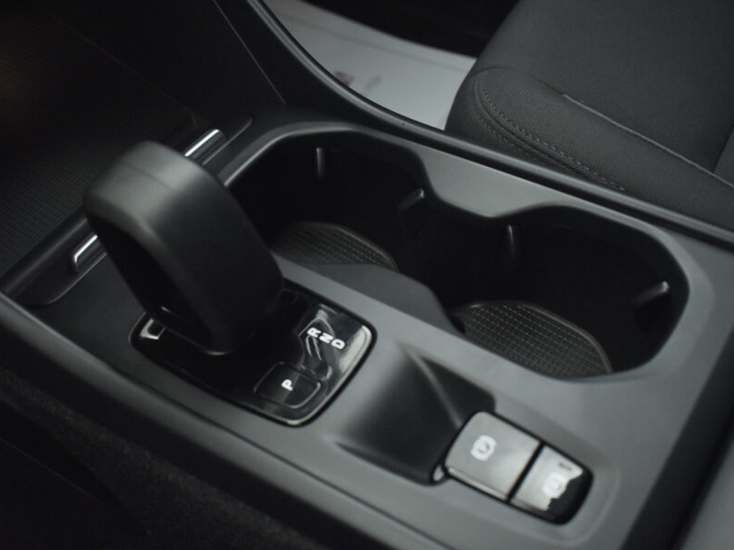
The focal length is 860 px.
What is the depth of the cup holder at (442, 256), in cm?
38.5
